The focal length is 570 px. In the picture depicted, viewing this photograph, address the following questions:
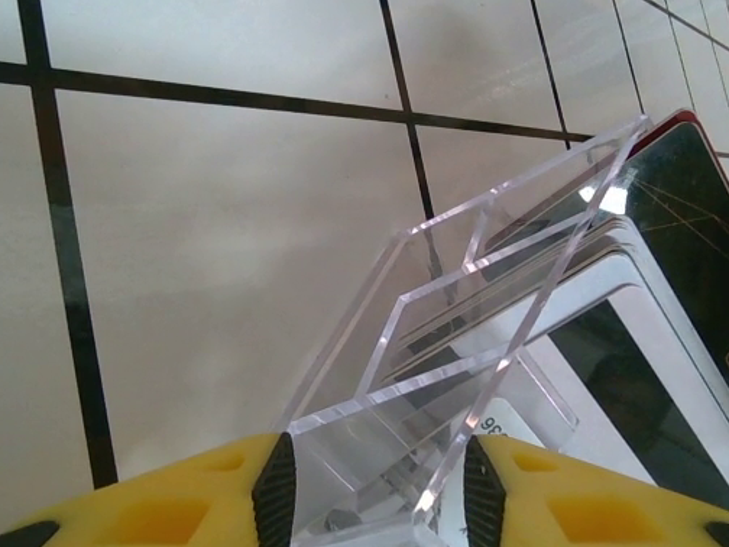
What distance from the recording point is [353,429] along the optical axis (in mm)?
103

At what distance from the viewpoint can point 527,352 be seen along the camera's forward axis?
0.336 feet

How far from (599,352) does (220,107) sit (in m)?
0.094

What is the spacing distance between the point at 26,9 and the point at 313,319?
0.275ft

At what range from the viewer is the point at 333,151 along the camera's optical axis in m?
0.148

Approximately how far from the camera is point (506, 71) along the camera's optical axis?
21.7 cm

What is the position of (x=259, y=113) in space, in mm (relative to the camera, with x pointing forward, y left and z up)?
(134, 25, 38)

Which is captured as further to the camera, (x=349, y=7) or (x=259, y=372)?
(x=349, y=7)

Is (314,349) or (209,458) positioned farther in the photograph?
(314,349)

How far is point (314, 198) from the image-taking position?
141 mm

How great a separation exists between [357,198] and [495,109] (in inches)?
3.31

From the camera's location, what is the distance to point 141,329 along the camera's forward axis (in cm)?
10.8

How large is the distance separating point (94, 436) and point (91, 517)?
0.121 feet

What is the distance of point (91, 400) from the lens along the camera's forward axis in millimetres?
100

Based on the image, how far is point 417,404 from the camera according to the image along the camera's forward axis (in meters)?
0.101

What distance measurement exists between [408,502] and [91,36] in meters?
0.106

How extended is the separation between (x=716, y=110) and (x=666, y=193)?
1.255 ft

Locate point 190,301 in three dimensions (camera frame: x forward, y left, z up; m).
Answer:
(0.115, 0.035, -0.006)

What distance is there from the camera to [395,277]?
156 millimetres

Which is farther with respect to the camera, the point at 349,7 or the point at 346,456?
the point at 349,7

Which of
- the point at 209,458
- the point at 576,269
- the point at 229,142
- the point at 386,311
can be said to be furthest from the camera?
the point at 386,311

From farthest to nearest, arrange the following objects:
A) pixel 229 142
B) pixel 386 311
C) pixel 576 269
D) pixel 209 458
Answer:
1. pixel 386 311
2. pixel 229 142
3. pixel 576 269
4. pixel 209 458

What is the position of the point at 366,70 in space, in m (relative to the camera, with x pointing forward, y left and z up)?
(0.163, -0.001, 0.059)
